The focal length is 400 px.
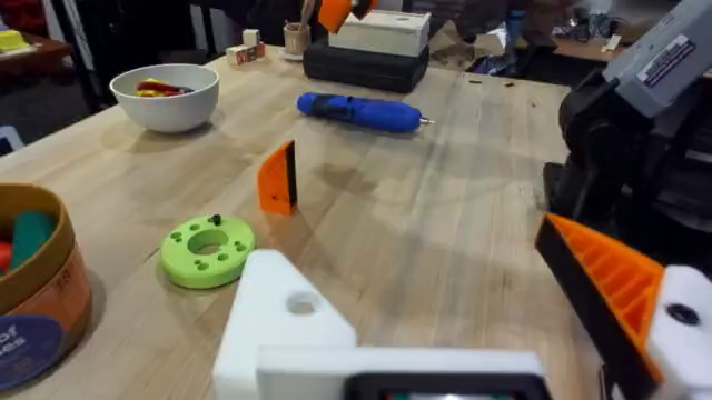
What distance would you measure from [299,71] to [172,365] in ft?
2.328

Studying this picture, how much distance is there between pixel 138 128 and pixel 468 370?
26.17 inches

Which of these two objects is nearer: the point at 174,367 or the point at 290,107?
the point at 174,367

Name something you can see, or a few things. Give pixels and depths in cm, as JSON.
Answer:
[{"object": "bare white empty holder", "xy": [278, 322], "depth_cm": 12.6}]

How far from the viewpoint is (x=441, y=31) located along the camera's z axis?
4.953 ft

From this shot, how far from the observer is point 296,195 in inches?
18.49

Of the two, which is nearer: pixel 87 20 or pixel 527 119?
pixel 527 119

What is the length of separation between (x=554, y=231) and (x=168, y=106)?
0.528 metres

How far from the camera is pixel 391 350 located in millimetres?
104

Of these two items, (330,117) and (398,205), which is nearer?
(398,205)

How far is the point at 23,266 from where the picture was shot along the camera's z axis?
252mm

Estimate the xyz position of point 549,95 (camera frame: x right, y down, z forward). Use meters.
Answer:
(0.402, -0.224, 0.830)

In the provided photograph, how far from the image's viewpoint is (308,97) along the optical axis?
2.207 feet

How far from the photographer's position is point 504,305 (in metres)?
0.369

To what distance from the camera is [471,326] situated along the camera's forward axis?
348 millimetres

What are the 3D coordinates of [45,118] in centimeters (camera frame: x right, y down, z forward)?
(-210.3, -58.6, 276.6)

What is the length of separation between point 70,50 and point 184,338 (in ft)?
4.830

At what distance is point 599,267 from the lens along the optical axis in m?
0.167
